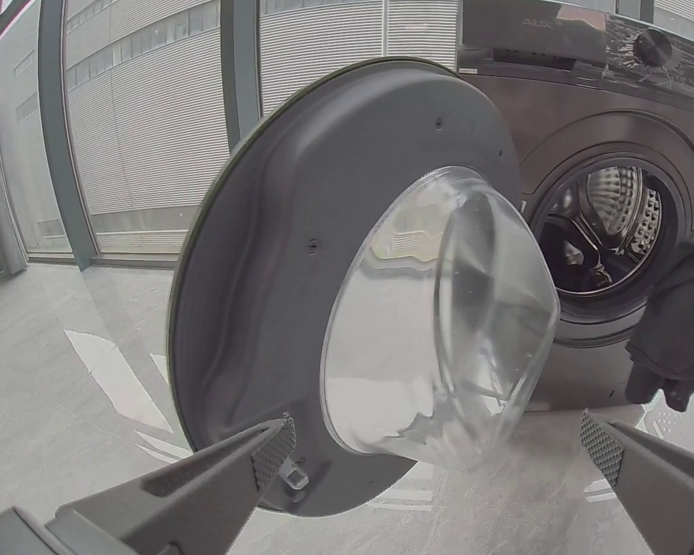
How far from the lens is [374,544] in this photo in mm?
467

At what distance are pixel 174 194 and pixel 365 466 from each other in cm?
163.0

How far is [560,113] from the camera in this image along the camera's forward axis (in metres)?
0.33

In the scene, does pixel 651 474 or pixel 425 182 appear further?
pixel 425 182

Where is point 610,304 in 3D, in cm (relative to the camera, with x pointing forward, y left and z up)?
(45.7, -50.9, -5.9)

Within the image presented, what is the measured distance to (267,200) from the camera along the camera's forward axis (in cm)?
14.7

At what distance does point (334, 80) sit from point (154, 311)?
1.46 metres

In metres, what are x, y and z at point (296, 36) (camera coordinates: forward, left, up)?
(1.053, 0.255, 0.945)

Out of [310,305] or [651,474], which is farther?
[310,305]

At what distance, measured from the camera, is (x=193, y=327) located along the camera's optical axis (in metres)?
0.15

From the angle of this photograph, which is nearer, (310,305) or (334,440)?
(310,305)

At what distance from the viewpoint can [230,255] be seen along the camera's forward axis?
0.15 metres

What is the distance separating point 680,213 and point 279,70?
139.1 cm

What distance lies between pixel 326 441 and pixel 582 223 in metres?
0.75

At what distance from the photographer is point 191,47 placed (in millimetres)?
1091

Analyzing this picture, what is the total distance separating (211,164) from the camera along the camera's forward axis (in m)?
1.35

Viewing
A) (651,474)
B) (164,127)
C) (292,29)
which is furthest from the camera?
(164,127)

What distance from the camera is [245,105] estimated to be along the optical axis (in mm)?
1124

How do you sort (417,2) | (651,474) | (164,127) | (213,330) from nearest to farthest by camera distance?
(651,474)
(213,330)
(417,2)
(164,127)

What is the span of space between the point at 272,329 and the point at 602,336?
642 millimetres

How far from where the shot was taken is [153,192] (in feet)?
5.01

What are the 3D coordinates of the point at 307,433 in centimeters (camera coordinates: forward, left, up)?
(20.4, 3.1, -10.7)

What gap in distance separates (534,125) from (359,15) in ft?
3.35
